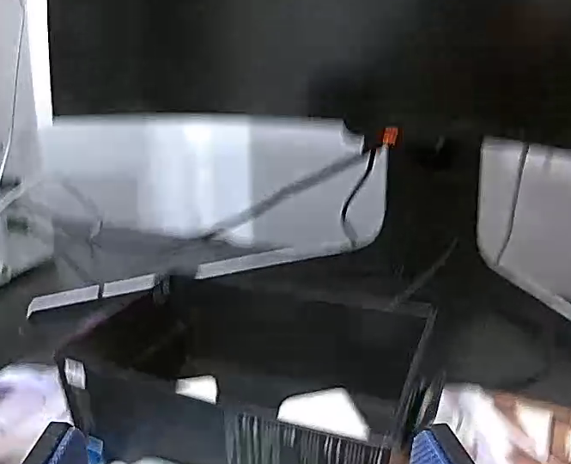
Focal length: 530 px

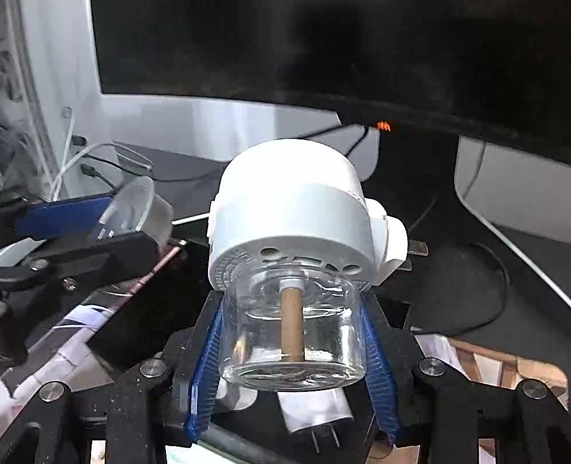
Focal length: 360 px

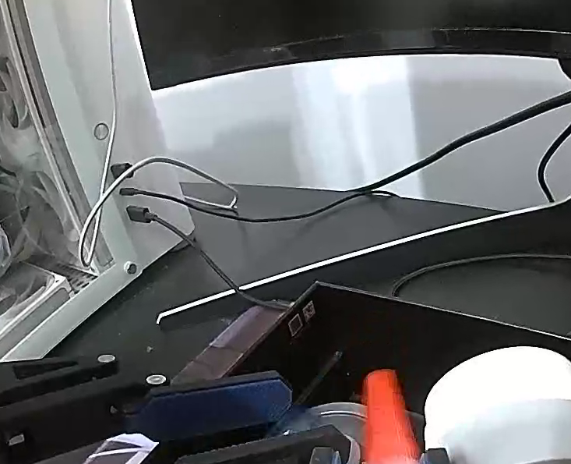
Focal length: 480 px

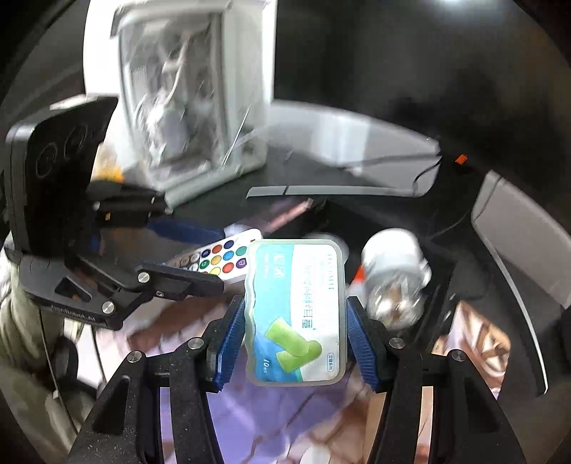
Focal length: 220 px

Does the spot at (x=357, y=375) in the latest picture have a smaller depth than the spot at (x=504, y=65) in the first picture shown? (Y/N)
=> Y
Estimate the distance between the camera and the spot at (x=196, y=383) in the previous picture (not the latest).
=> 6.1 in
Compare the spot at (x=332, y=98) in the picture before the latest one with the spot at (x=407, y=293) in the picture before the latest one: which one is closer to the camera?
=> The spot at (x=407, y=293) in the picture before the latest one
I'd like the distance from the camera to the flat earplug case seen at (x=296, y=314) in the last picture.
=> 4.1 in
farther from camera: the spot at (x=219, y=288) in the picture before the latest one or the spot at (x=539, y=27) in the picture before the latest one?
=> The spot at (x=219, y=288) in the picture before the latest one
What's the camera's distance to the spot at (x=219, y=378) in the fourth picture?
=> 2.6 in
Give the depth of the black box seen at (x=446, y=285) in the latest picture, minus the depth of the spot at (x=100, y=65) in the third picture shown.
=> -8.4 in
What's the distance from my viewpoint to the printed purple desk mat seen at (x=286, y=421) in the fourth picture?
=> 5.6 in
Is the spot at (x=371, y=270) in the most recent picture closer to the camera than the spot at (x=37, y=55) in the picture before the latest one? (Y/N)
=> Y
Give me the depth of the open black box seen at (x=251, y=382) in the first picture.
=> 13.3 in
